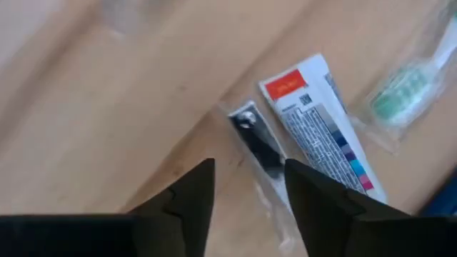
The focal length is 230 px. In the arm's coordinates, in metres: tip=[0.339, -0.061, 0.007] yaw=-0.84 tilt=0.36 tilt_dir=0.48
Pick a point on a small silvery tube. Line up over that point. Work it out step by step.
Small silvery tube: at (258, 141)
Where the gripper would land: (246, 165)
Error right in the image ≈ 0.006 m
Error up in the image ≈ 0.013 m
Image right, in the arm's axes = (cos(yaw), sin(yaw)) = (cos(-0.84), sin(-0.84)) = (0.667, -0.745)
Image up, in the arm's axes = (-sin(yaw), cos(yaw)) = (0.745, 0.667)
Move = error right × image right + error up × image up = 0.006 × (0.667, -0.745) + 0.013 × (0.745, 0.667) = (0.014, 0.004) m
Target = tip + move = (0.339, -0.061) + (0.014, 0.004) = (0.353, -0.057) m
Distance to move = √(0.014² + 0.004²) = 0.015 m
Lined up to begin with (within 0.02 m)? 0.015 < 0.02, so yes
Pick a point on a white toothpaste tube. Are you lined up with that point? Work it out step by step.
White toothpaste tube: at (319, 121)
Where the gripper would land: (246, 165)
Error right in the image ≈ 0.036 m
Error up in the image ≈ 0.023 m
Image right, in the arm's axes = (cos(yaw), sin(yaw)) = (cos(-0.84), sin(-0.84)) = (0.667, -0.745)
Image up, in the arm's axes = (-sin(yaw), cos(yaw)) = (0.745, 0.667)
Move = error right × image right + error up × image up = 0.036 × (0.667, -0.745) + 0.023 × (0.745, 0.667) = (0.041, -0.011) m
Target = tip + move = (0.339, -0.061) + (0.041, -0.011) = (0.380, -0.072) m
Distance to move = √(0.041² + (-0.011)²) = 0.042 m
Lined up (within 0.02 m)? 0.042 ≥ 0.02, so no
